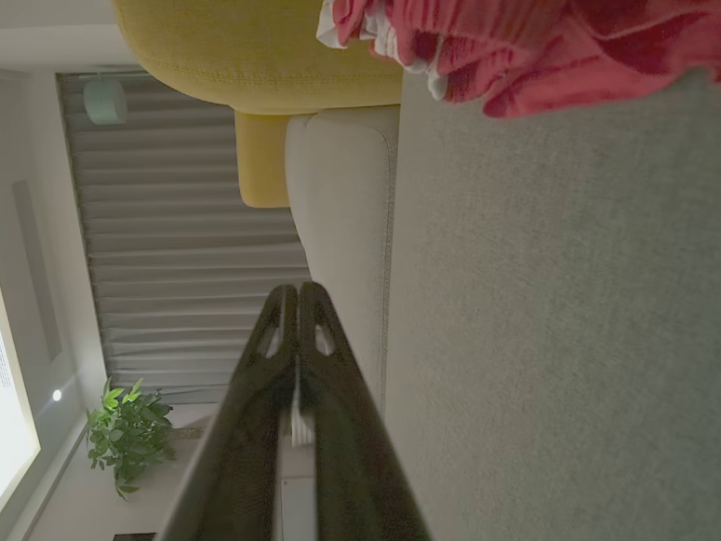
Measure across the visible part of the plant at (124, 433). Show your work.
Physical size ~ 69.0 cm
Endpoints: (92, 461), (160, 403)
Size in pixels = sqrt((160 - 92)**2 + (461 - 403)**2) = 89 px
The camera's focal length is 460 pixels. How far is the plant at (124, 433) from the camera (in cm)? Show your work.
Depth = focal length * physical size / size in pixels = 460 * 69.0 / 89 = 356.6 cm
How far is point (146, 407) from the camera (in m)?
3.674
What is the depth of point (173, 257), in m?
4.098
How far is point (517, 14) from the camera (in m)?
0.108
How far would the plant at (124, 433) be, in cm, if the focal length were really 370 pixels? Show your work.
Depth = focal length * physical size / size in pixels = 370 * 69.0 / 89 = 286.9 cm
